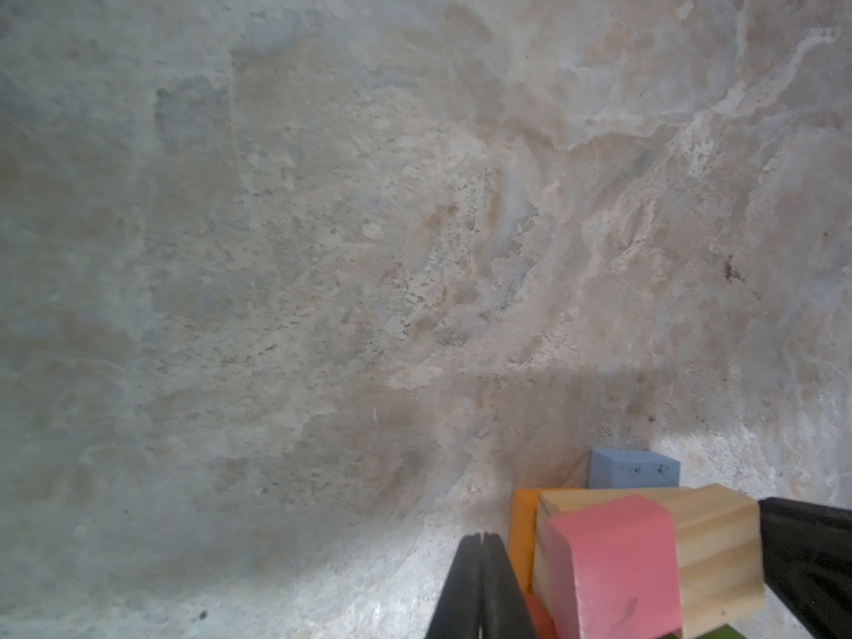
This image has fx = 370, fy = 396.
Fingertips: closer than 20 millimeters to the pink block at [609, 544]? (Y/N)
N.
